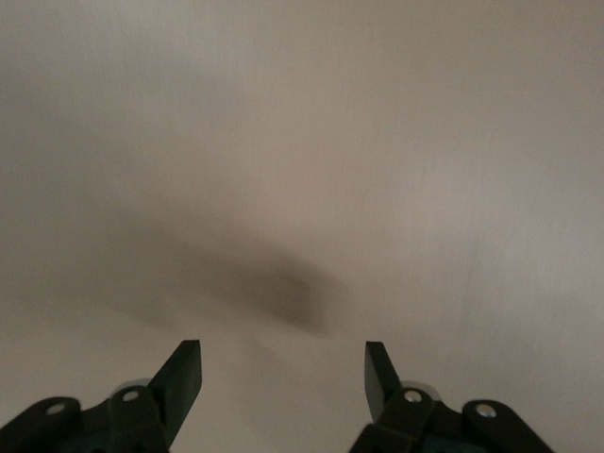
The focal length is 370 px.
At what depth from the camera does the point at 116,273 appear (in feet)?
0.588

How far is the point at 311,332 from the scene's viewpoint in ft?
0.614

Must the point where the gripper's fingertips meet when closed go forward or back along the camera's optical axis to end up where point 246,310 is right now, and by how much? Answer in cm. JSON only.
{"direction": "forward", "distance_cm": 2.0}

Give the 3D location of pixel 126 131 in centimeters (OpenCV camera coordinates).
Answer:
(-8.2, -4.5, 16.7)

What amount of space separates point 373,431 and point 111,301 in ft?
0.485

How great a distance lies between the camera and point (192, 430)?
0.197 metres

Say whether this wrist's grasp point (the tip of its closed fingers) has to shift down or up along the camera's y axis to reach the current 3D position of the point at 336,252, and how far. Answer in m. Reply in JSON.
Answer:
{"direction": "up", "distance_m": 0.052}

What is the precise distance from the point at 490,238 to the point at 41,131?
0.715 ft

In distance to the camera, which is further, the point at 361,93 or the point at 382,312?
the point at 382,312

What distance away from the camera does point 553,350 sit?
7.53 inches

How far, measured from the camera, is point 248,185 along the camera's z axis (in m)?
0.172

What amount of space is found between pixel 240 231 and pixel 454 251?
106 millimetres

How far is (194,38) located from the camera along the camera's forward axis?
16.0cm

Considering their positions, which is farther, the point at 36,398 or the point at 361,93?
the point at 36,398

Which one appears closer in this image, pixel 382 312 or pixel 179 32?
pixel 179 32

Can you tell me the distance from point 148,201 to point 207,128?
4.4 cm

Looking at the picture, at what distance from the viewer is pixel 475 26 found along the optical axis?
0.161m

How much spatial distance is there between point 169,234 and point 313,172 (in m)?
0.076

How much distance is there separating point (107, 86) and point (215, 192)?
6.7cm

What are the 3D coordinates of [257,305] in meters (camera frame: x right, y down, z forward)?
(-0.024, 0.038, 0.184)

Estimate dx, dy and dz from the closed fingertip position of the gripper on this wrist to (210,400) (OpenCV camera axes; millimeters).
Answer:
(-40, 28, 29)

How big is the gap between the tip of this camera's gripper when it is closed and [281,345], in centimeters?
2.4

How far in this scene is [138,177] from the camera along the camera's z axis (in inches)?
6.72

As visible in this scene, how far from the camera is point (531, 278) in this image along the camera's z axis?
18.4 centimetres

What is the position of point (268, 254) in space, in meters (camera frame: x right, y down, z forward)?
(-0.018, 0.012, 0.179)
